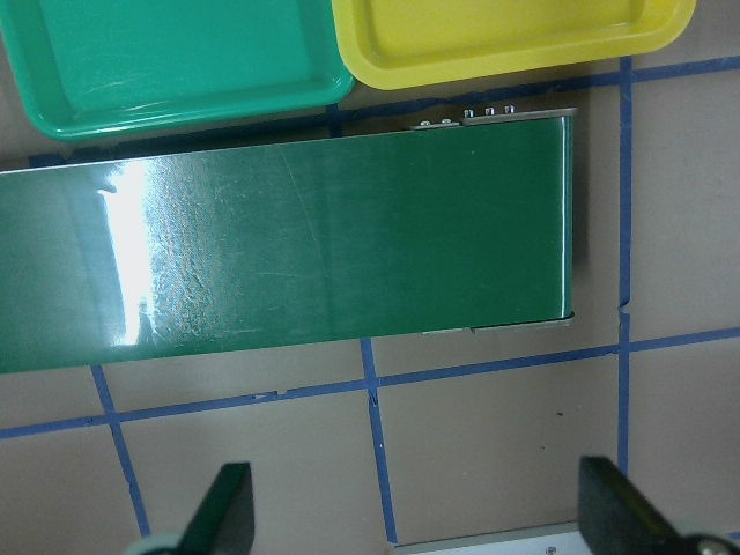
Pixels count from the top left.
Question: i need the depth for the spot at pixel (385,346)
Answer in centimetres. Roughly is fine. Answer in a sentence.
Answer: The z-distance from the camera to the spot at pixel (385,346) is 49 centimeters.

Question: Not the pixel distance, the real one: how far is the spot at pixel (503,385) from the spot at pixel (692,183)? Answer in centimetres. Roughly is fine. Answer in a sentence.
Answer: A straight line from the spot at pixel (503,385) to the spot at pixel (692,183) would be 24 centimeters long.

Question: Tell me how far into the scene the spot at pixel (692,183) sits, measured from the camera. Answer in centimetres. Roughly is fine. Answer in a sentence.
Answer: The spot at pixel (692,183) is at a depth of 46 centimeters.

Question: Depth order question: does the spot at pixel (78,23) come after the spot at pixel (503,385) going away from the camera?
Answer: no

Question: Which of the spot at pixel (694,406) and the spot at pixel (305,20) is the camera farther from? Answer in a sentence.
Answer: Measured from the camera, the farther of the spot at pixel (694,406) and the spot at pixel (305,20) is the spot at pixel (694,406).

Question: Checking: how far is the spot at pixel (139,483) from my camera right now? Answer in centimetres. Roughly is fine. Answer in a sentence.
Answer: The depth of the spot at pixel (139,483) is 53 centimeters.

